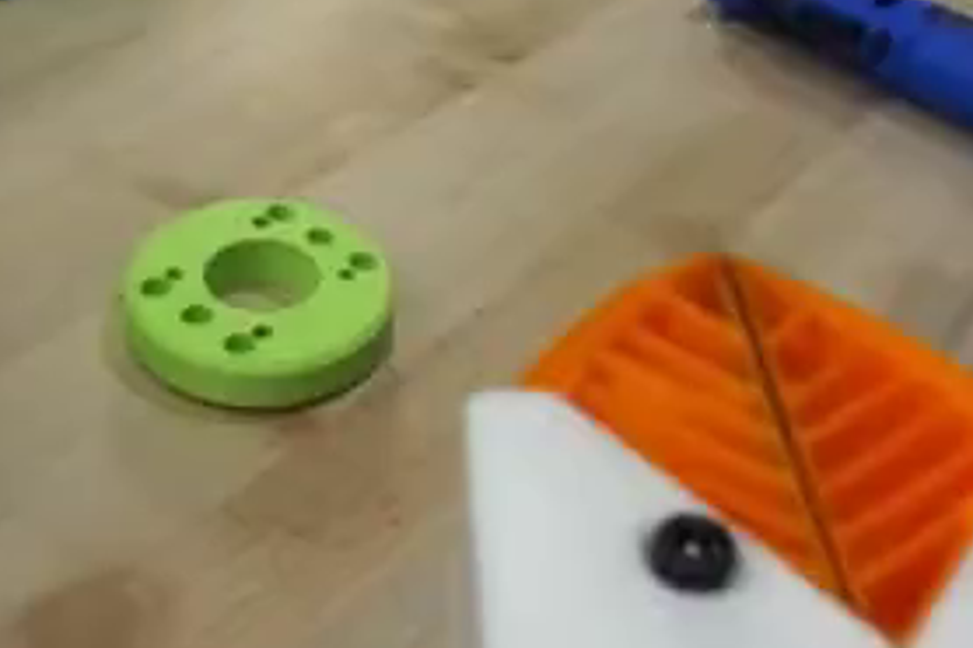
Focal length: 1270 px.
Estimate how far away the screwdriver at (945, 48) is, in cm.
55.7
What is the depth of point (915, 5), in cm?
58.0
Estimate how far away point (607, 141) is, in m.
0.54
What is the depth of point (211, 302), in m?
0.40
